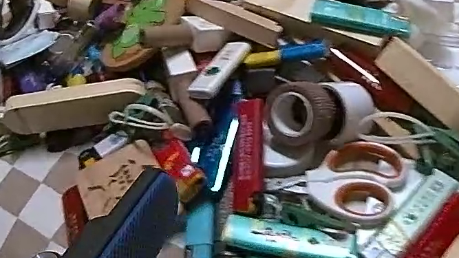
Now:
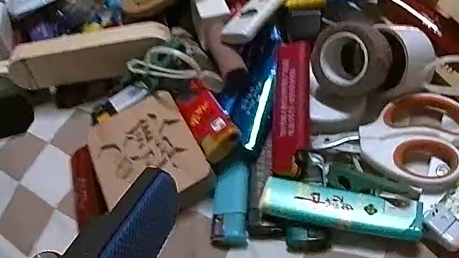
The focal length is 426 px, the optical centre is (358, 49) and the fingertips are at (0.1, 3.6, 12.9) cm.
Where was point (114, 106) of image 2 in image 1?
[98, 152]
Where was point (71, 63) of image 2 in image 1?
[59, 113]
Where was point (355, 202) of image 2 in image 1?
[301, 235]
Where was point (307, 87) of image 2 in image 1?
[262, 137]
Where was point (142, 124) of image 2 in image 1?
[123, 168]
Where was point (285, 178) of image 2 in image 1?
[243, 215]
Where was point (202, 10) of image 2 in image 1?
[172, 68]
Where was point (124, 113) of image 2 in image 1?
[108, 158]
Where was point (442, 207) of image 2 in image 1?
[374, 240]
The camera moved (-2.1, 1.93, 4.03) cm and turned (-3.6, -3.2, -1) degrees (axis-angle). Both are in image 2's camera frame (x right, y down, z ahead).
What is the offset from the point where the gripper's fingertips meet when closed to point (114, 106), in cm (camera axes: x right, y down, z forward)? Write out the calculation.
In image 1: (98, 152)
Lens distortion: too large to triangulate
Depth by eye ≈ 24.3 cm
Right of the camera ≈ -15.9 cm
Down from the camera ≈ 3.7 cm
Offset = (right, down, depth) - fingertips = (-15.9, 3.7, 24.3) - (0.1, 3.6, 12.9) = (-16.0, 0.1, 11.4) cm
If I closed now, would that point be between the fingertips? no
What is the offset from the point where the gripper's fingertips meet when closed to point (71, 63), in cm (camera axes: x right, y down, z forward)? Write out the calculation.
In image 1: (59, 113)
Lens distortion: too large to triangulate
Depth by eye ≈ 25.0 cm
Right of the camera ≈ -20.2 cm
Down from the camera ≈ 1.0 cm
Offset = (right, down, depth) - fingertips = (-20.2, 1.0, 25.0) - (0.1, 3.6, 12.9) = (-20.3, -2.6, 12.1) cm
If I closed now, would that point be between the fingertips? no
